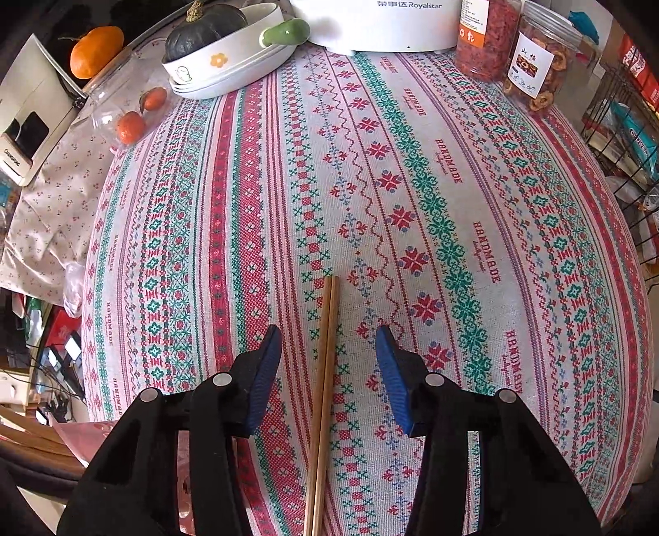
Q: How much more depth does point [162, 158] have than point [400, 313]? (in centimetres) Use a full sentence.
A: The additional distance from the camera to point [162, 158], beyond point [400, 313], is 7.6 centimeters.
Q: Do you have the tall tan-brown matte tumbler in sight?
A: No.
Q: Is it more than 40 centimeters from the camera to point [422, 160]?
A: No.
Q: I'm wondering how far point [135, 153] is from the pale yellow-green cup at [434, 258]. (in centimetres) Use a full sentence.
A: I don't see the pale yellow-green cup anywhere in the frame.
